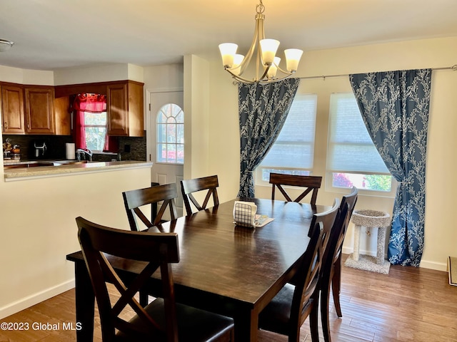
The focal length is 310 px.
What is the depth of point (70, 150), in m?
5.54
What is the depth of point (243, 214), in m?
2.05
